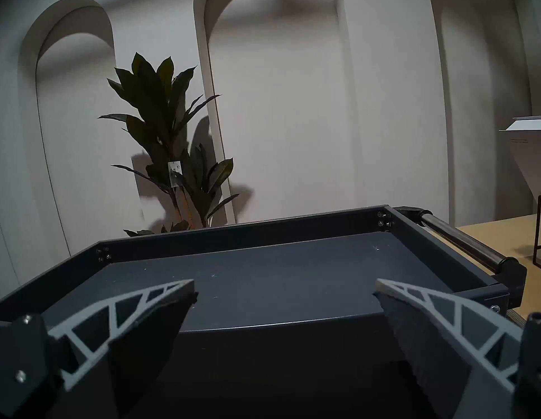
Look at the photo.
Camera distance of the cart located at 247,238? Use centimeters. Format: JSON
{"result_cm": 58.8}
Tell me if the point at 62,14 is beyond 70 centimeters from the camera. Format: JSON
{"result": true}
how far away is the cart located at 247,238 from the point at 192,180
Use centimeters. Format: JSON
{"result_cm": 96.6}
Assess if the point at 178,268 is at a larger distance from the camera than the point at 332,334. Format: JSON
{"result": true}
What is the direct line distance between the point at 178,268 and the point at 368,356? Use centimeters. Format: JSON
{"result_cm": 41.3}
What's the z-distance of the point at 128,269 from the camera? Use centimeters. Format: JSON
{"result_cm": 58.4}
